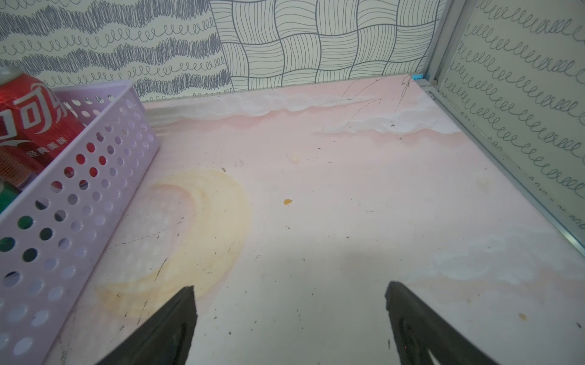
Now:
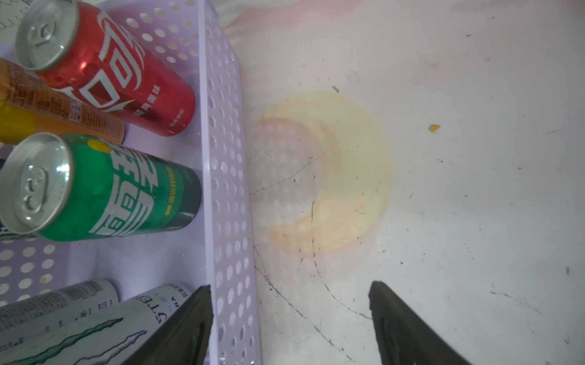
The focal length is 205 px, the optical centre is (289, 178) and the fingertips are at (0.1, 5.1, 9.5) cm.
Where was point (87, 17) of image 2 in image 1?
[22, 80]
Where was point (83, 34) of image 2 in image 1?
[8, 86]
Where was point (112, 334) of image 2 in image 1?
out of view
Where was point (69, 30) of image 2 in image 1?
out of view
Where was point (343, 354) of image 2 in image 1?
out of view
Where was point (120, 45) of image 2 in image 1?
[41, 101]
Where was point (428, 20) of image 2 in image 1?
[297, 138]
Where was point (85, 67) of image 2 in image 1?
out of view
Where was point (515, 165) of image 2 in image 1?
[344, 234]
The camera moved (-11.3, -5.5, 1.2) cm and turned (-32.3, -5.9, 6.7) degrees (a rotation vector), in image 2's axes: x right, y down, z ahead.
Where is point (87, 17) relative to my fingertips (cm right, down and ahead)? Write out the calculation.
Match in image 1: (22, 80)
Lens distortion: small
With the camera's turn undone = (22, 80) rotated by (32.3, 5.9, -6.7) degrees = (-60, -47)
Disparity in x = -60 - 87 = -147 px
Pixels from centre = -60 - 289 = -349 px
Depth = (focal length * move right - pixels from centre * move ahead) / disparity = (205 * (-11.3) - (-349) * 1.2) / (-147) = (-2316.5 - (-418.8)) / (-147) = -1897.7 / (-147) = 12.9 cm
Right of the camera: about -12.8 cm
Down from the camera: about -9.5 cm
Offset = (right, down, depth) - fingertips = (-12.8, -9.5, 12.9) - (0.1, 5.1, 9.5) = (-12.9, -14.6, 3.4) cm
Is that point where the fingertips would close? no
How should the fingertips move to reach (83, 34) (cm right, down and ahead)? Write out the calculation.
Match in image 1: (8, 86)
Lens distortion: small
With the camera's turn undone = (8, 86) rotated by (32.3, 5.9, -6.7) degrees = (-66, -32)
Disparity in x = -66 - 83 = -149 px
Pixels from centre = -66 - 289 = -355 px
Depth = (focal length * move right - pixels from centre * move ahead) / disparity = (205 * (-11.3) - (-355) * 1.2) / (-149) = (-2316.5 - (-426)) / (-149) = -1890.5 / (-149) = 12.7 cm
Right of the camera: about -12.9 cm
Down from the camera: about -8.4 cm
Offset = (right, down, depth) - fingertips = (-12.9, -8.4, 12.7) - (0.1, 5.1, 9.5) = (-13.0, -13.5, 3.2) cm
Is that point where the fingertips would close? no
